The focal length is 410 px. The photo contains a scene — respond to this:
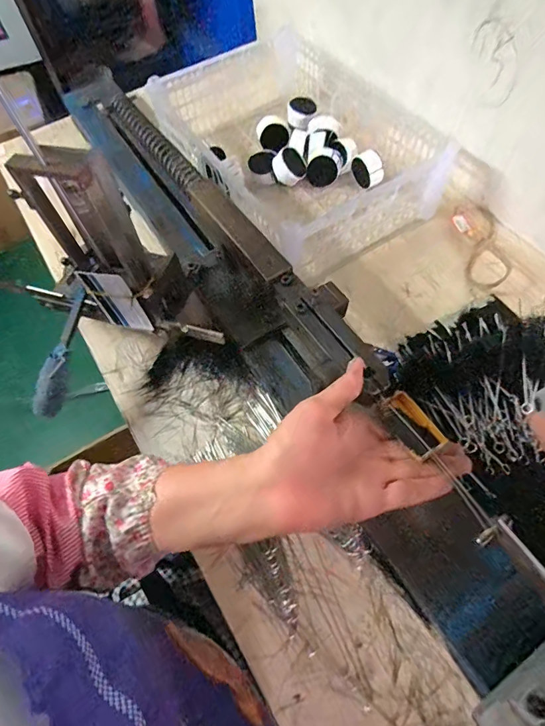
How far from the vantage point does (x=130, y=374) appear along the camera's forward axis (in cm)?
52.4

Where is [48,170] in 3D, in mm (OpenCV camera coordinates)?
(-166, -143, 301)

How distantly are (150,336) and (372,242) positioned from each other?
13.55 inches

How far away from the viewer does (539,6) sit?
434 mm

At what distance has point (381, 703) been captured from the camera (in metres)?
0.357

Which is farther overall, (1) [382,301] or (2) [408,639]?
(1) [382,301]

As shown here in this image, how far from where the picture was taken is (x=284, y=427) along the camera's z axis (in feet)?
0.939

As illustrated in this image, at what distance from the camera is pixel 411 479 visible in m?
0.297

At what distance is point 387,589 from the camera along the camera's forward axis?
1.309 ft

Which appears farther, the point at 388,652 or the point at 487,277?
the point at 487,277

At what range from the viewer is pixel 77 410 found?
1.313 m

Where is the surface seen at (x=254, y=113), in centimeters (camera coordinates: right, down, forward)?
(-3.2, -45.1, 73.5)

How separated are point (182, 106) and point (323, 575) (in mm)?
716

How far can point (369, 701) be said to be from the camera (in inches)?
14.05

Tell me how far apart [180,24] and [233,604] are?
96.51 inches

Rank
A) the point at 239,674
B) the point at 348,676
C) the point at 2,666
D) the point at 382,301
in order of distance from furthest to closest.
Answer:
the point at 382,301 > the point at 348,676 > the point at 239,674 > the point at 2,666

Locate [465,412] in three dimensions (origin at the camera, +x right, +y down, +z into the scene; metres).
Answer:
(0.203, 0.052, 0.426)

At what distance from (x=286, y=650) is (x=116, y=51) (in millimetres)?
2523

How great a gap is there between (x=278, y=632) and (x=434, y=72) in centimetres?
73.5

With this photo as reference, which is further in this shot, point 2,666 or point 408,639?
point 408,639

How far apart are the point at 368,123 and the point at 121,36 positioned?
75.97 inches

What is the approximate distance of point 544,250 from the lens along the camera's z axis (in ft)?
1.823

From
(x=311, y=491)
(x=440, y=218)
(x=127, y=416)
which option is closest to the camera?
(x=311, y=491)
